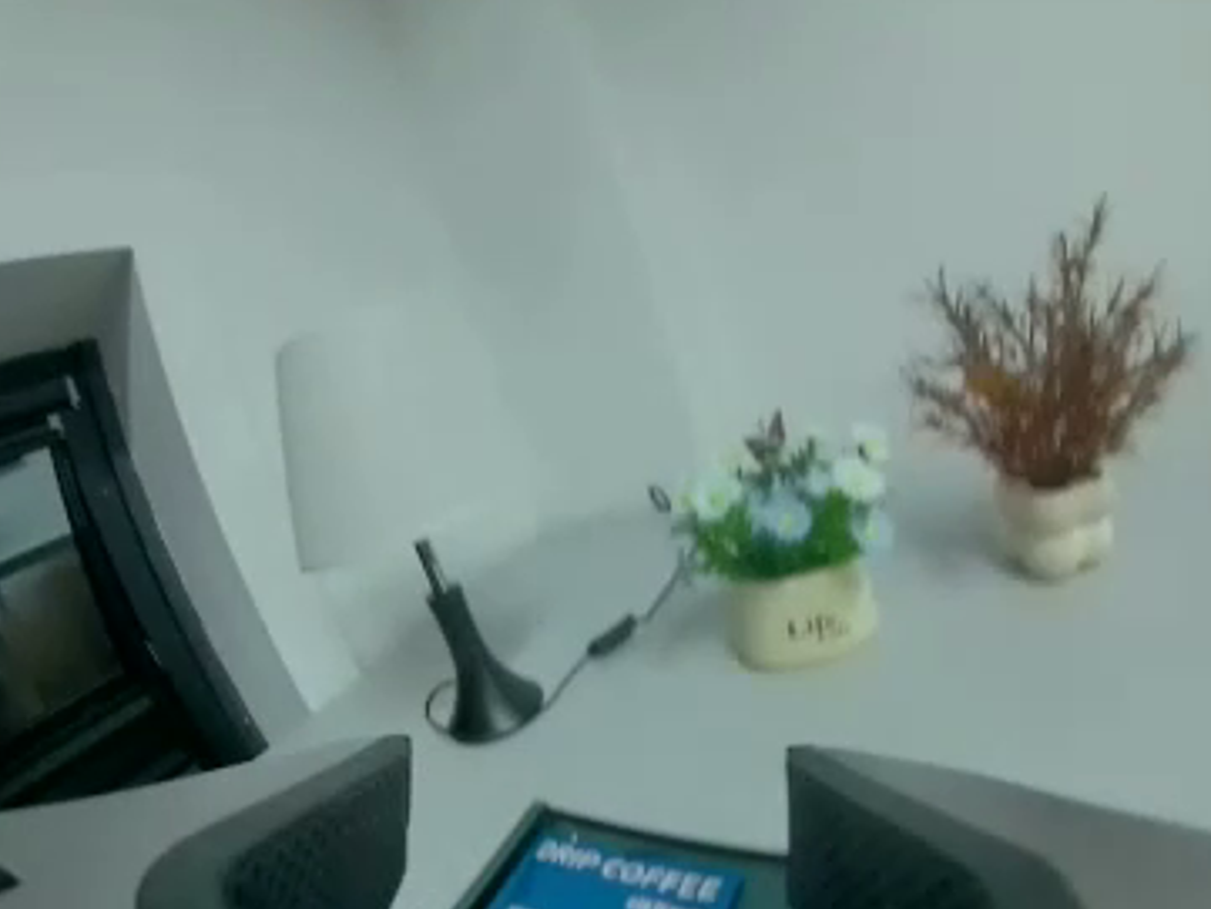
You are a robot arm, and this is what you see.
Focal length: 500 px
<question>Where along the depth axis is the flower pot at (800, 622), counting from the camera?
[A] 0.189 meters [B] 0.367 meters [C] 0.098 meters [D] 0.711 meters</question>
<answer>[B]</answer>
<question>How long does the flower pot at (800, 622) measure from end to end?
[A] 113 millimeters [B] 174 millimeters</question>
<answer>[A]</answer>
